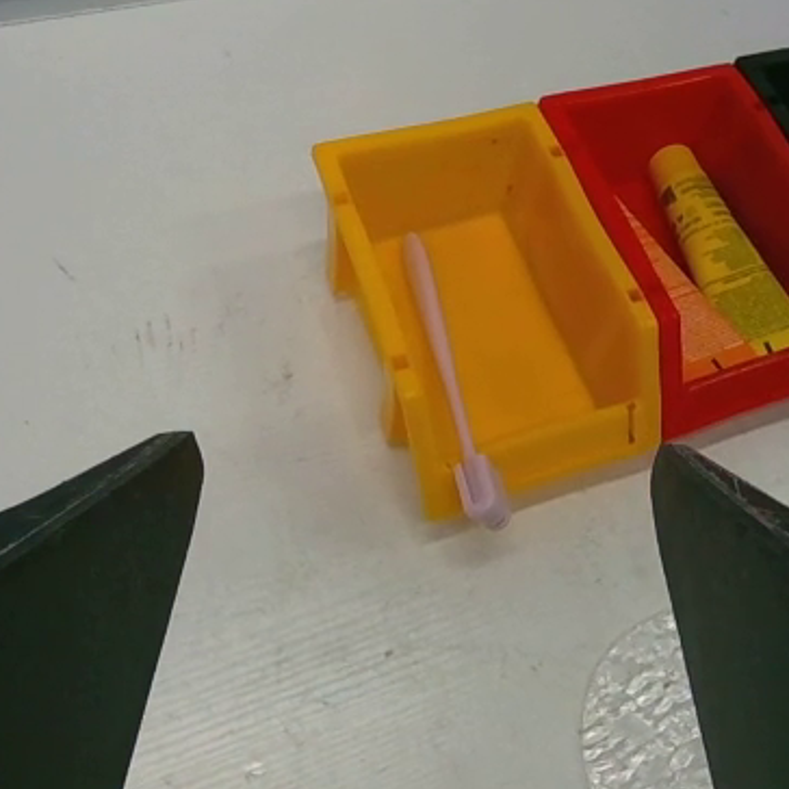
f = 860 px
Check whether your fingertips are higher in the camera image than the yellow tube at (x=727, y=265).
No.
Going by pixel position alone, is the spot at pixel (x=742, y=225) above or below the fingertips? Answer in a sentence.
In the photo, the spot at pixel (x=742, y=225) is above the fingertips.
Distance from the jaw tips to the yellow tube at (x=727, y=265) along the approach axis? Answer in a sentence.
Counting only the direction the gripper points, the yellow tube at (x=727, y=265) is ahead of the jaw tips by 24.2 cm.
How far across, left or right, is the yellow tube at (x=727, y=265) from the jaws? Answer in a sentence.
The off-center distance of the yellow tube at (x=727, y=265) from the gripper centerline is 14.6 cm to the right.
